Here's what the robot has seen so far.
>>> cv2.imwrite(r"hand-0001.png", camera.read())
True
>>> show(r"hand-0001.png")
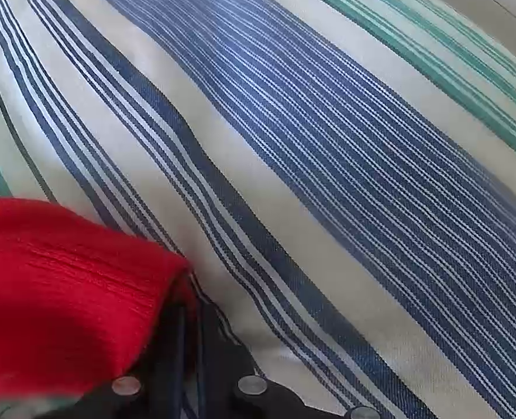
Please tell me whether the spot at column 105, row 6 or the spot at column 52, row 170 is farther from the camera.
the spot at column 105, row 6

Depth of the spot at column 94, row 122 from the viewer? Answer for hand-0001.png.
4.5 inches

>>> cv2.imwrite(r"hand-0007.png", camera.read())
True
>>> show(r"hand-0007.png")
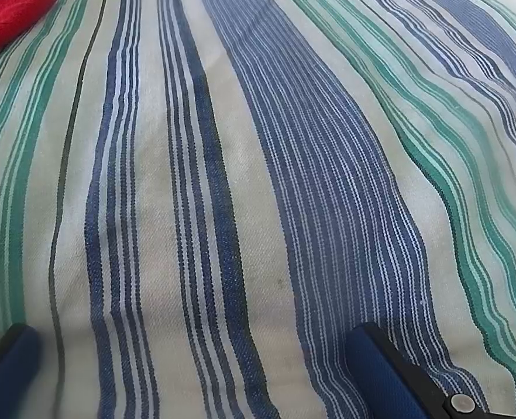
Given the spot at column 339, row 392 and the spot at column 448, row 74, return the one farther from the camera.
the spot at column 448, row 74

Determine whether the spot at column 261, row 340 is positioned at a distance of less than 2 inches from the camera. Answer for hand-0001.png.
nope

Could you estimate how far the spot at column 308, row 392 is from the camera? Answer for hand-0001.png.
3.4 inches

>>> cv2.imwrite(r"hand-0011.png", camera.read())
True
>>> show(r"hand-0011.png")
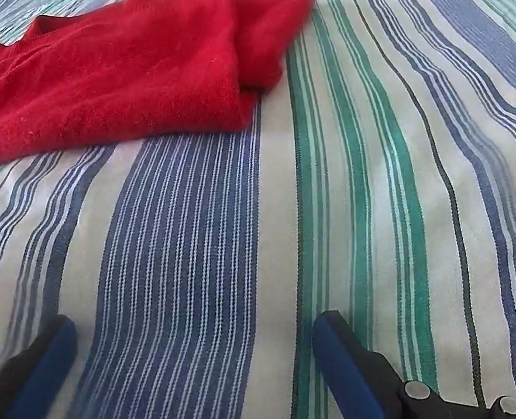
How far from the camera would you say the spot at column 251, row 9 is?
9.2 inches

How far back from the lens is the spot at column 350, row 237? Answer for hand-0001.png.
4.0 inches

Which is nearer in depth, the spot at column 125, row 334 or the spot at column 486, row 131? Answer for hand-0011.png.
the spot at column 125, row 334

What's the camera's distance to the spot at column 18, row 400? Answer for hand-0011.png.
2.2 inches

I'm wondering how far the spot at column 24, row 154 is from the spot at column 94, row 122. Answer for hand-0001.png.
1.2 inches

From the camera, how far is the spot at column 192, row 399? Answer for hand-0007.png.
3.1 inches

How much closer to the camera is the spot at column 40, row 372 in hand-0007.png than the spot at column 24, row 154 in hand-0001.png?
1.5 inches

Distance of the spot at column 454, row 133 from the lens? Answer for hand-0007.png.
6.0 inches

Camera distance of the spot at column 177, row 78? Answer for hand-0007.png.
6.1 inches

